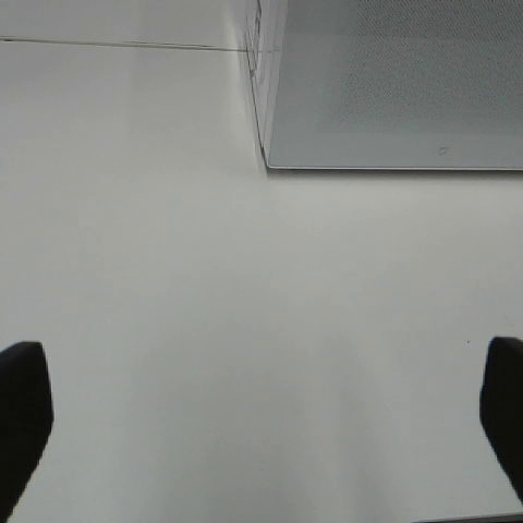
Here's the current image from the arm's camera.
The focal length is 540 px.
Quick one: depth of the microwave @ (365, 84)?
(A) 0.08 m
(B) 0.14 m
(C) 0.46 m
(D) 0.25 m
C
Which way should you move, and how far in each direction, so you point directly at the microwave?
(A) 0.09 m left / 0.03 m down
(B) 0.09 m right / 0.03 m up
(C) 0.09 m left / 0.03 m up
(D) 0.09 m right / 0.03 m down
B
